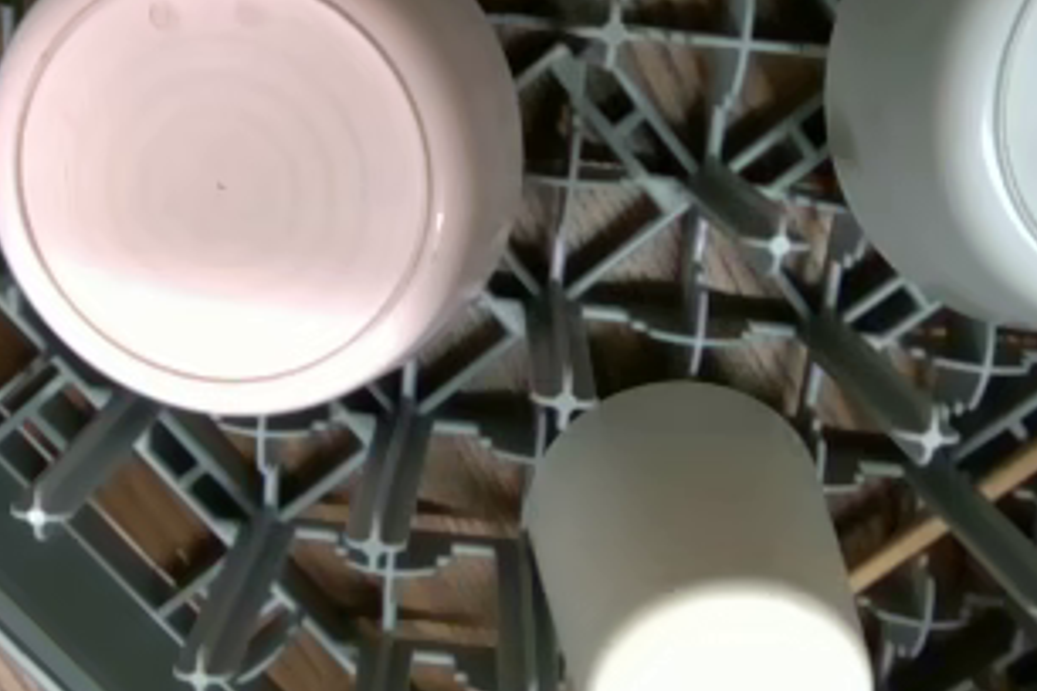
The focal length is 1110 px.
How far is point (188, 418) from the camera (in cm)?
31.2
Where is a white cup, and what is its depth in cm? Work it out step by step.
Pixel: (679, 526)
Edge pixels: (560, 643), (842, 559)
Span in the image = √((842 - 560)² + (643 - 559)²) = 294 px
Real span ≈ 6.1 cm
Distance = focal length · real span / span in the image = 1110 · 6.1 / 294 = 23.0 cm
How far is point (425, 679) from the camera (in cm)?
33.9
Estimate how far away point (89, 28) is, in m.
0.202
